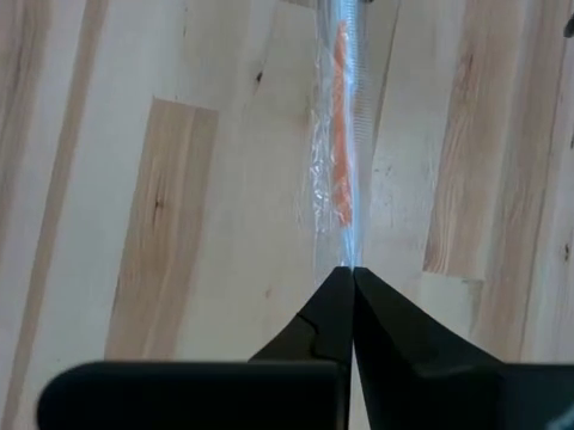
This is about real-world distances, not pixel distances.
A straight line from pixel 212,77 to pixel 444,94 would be 14 centimetres long.
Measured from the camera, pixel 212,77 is 23 centimetres away.
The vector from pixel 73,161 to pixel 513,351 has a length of 29 centimetres.
